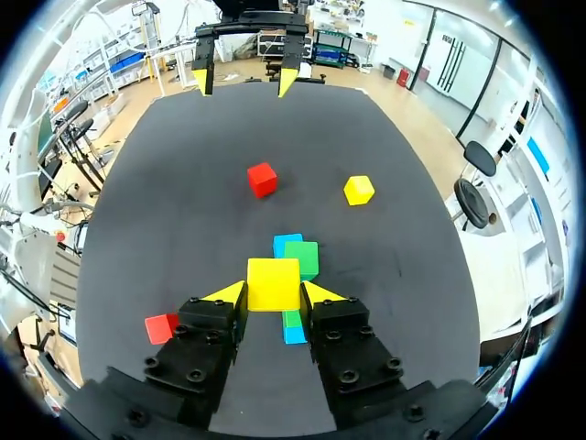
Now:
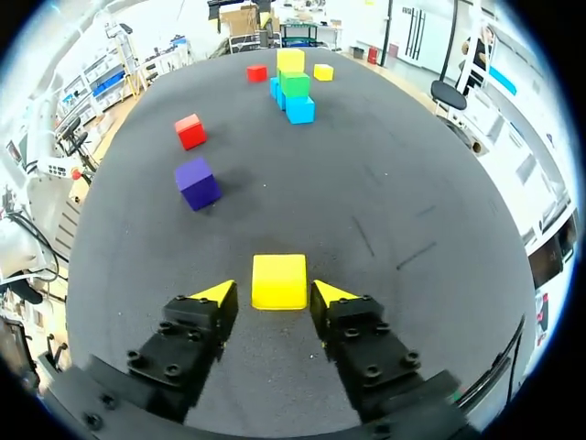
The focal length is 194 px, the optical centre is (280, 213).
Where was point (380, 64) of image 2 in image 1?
[409, 88]
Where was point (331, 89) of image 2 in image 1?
[359, 236]
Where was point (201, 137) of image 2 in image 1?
hidden
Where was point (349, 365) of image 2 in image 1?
on the gripper
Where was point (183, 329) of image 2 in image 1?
on the gripper
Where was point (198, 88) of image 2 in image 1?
[180, 177]
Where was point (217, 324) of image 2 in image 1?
on the gripper
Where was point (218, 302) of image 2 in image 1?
on the gripper
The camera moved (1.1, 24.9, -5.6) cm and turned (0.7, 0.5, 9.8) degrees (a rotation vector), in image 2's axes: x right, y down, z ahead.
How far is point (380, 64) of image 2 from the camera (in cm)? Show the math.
In image 1: (409, 88)
Lens distortion: too large to triangulate
Depth ≈ 292.8 cm
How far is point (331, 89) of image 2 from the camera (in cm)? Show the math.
In image 1: (359, 236)
Lens distortion: too large to triangulate
Depth ≈ 30.0 cm
